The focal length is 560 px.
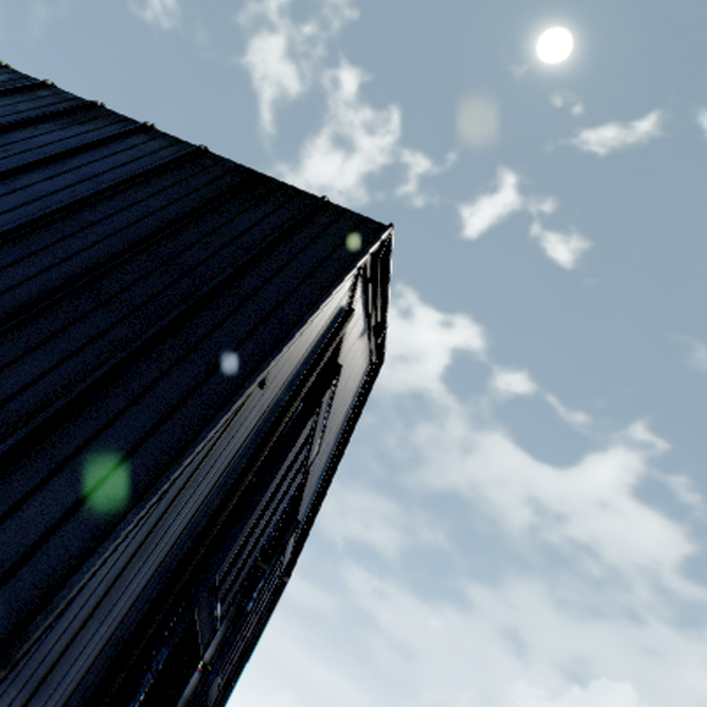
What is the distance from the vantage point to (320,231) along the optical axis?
32.8 feet

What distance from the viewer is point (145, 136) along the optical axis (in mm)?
11089

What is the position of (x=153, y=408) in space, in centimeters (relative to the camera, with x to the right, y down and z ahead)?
(-223, 60, 611)

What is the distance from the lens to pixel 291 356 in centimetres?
946

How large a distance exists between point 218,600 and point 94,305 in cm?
798

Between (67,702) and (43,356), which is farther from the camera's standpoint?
(67,702)

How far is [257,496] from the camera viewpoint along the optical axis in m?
11.7

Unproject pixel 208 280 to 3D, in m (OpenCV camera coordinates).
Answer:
(-2.17, -1.08, 8.05)

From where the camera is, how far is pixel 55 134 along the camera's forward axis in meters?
10.2

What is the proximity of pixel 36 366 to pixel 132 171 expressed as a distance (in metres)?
5.22

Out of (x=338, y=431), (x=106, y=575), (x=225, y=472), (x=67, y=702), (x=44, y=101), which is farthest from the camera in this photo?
(x=338, y=431)

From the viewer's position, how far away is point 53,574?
4.62 meters

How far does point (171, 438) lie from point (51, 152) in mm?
6972

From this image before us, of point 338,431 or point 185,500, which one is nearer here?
point 185,500

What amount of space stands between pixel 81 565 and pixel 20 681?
62.7 inches

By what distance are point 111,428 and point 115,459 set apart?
402mm

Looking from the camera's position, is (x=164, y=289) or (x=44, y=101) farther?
(x=44, y=101)

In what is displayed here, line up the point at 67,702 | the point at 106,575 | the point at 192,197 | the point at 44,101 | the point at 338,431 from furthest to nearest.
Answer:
the point at 338,431 → the point at 44,101 → the point at 192,197 → the point at 67,702 → the point at 106,575

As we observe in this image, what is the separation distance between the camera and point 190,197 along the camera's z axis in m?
9.69

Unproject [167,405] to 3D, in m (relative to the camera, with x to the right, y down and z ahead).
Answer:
(-2.10, 0.57, 6.20)

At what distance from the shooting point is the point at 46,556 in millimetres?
4703

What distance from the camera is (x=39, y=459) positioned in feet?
17.4

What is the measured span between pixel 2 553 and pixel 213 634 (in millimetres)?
10927
